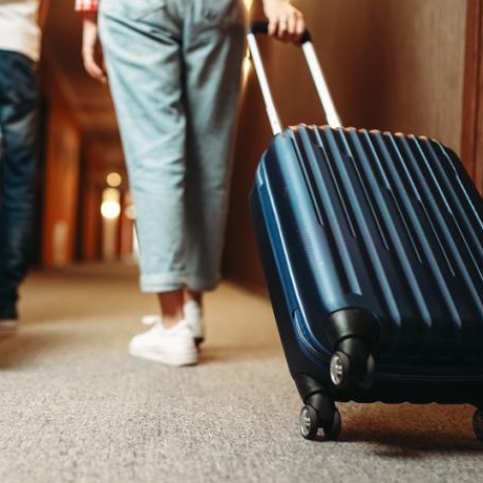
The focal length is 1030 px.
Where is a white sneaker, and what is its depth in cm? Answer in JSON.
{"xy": [165, 343], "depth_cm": 246.8}
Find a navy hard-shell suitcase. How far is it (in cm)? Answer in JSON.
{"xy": [390, 274], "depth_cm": 172.2}
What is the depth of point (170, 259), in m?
2.432
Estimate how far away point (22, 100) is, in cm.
303.3
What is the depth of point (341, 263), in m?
1.717
